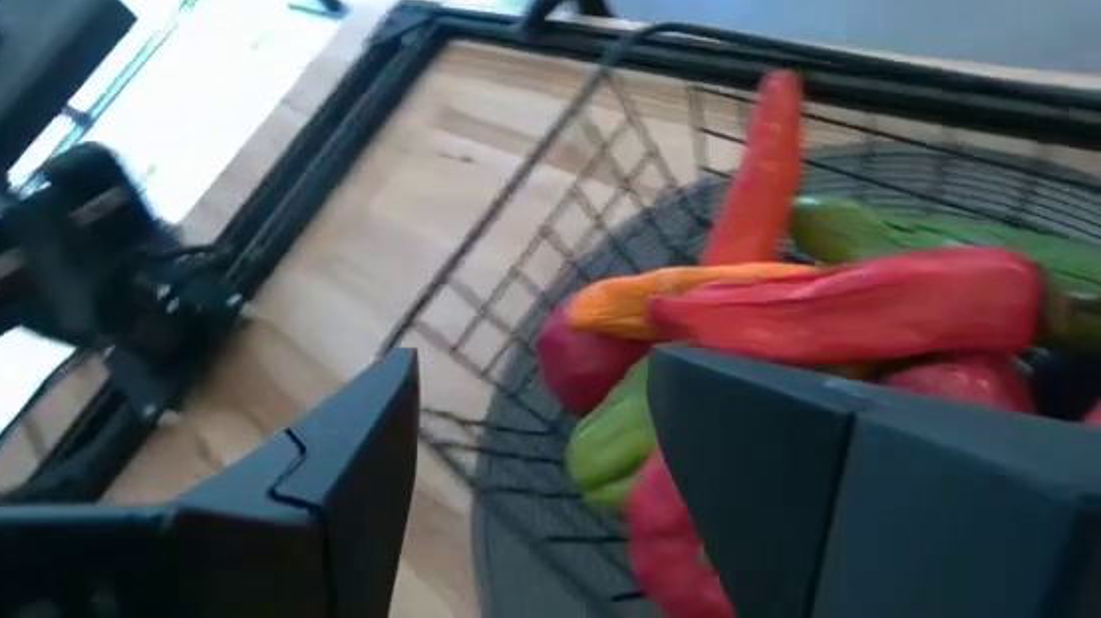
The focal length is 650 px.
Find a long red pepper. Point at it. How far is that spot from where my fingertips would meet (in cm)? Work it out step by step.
Where the fingertips would meet: at (540, 372), depth ≈ 10.9 cm
Long red pepper: at (931, 301), depth ≈ 21.0 cm
Ahead = object depth − fingertip depth = 21.0 − 10.9 = 10.1 cm
Right of the fingertips ≈ 13.8 cm
Down from the fingertips ≈ -0.6 cm
Distance = √(ahead² + right² + down²) = √(10.1² + 13.8² + (-0.6)²) = 17.1 cm
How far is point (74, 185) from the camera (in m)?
0.331
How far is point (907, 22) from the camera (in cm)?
143.4
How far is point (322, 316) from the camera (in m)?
0.504
